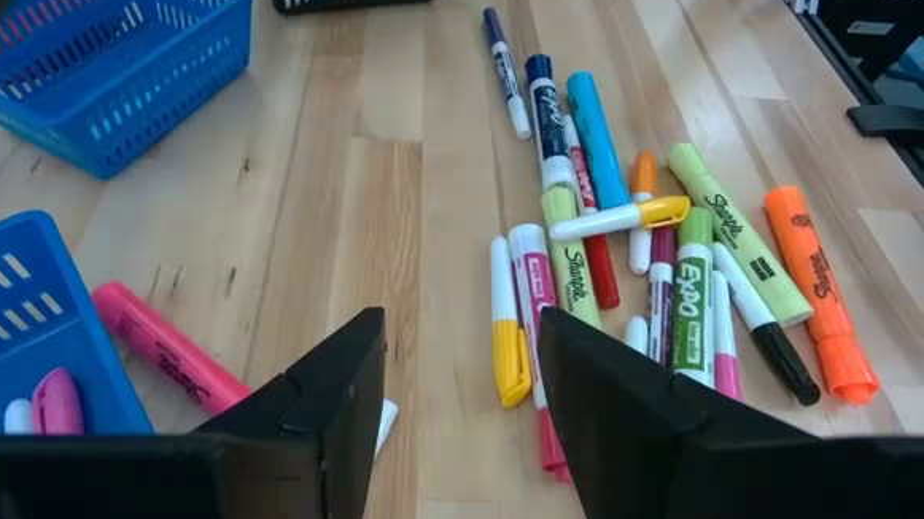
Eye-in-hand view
(1) Determine if the pink marker seen at 536,293 is positioned left of the end effector. Write 1 for yes and 0 for no.
Solution: 0
(2) Distance the end effector must still advance to come level with the green marker seen at 776,288? Reply in plain English.
Solution: The green marker seen at 776,288 is 133 millimeters ahead.
(3) quick check: the green marker seen at 776,288 left or right of the tool tip
Reply in plain English.
Solution: Right, that's it.
(4) I need the approach-axis distance from the fingertips to the pink marker seen at 536,293. Reply in plain English.
Solution: Something like 122 millimeters.
